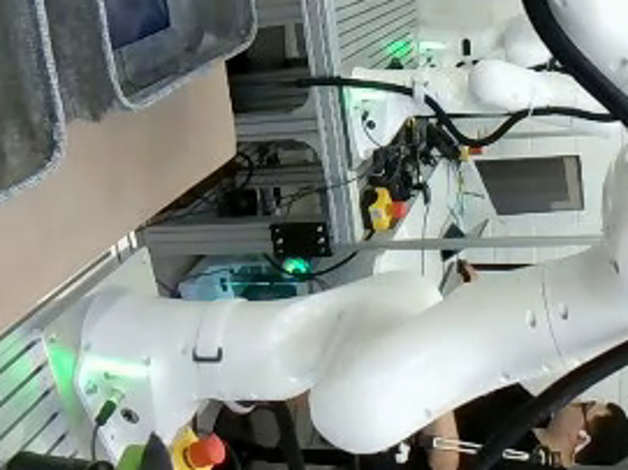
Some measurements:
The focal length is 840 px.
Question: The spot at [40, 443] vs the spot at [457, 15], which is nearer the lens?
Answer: It looks like the spot at [40, 443] is nearer.

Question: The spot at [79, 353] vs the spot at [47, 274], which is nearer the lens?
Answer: It looks like the spot at [47, 274] is nearer.

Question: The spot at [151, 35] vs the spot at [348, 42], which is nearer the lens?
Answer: It looks like the spot at [151, 35] is nearer.

